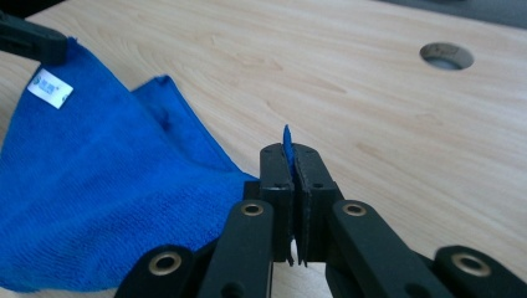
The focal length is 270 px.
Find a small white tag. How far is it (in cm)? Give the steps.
Position in the image: (49, 87)
Opposite edges: (34, 78), (65, 98)
Apparent size = √((65 − 34)² + (98 − 78)²) = 37 px
Real size ≈ 3.0 cm
Depth = focal length × real size ÷ apparent size = 270 × 3.0 ÷ 37 = 21.9 cm
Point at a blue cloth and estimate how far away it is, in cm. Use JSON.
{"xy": [121, 180], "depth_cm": 19.7}
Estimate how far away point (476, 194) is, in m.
0.182
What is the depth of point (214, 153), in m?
0.218
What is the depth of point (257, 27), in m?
0.340
